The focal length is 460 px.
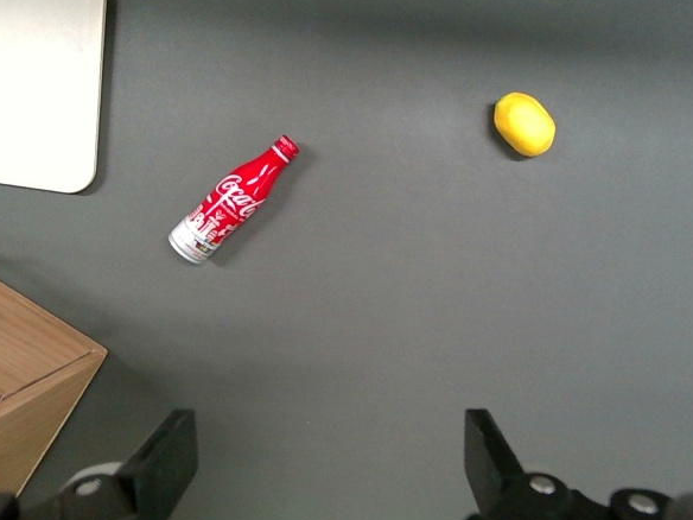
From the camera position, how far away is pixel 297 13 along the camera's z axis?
0.556 metres

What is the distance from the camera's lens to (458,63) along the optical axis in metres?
0.562

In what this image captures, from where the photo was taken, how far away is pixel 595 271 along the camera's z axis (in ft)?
1.954

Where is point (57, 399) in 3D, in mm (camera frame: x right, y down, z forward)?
(-344, 166, 545)

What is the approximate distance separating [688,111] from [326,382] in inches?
23.01

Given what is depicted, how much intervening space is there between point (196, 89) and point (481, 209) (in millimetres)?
389

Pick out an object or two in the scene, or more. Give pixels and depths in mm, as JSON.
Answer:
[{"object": "cabinet", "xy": [23, 391], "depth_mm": 480}]

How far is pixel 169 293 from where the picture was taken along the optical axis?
1.981ft

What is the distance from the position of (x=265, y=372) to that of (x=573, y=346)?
1.372ft

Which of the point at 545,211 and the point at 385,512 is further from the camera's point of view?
the point at 385,512

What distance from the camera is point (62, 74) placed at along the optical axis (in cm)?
56.6

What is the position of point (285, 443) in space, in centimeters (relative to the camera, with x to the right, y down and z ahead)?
(-8.4, 25.4, 63.1)

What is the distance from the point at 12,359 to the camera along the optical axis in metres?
0.508

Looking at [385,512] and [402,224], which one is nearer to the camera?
[402,224]

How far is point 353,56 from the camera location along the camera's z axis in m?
0.562

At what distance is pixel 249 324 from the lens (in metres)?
0.609

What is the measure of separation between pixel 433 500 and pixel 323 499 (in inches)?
6.15
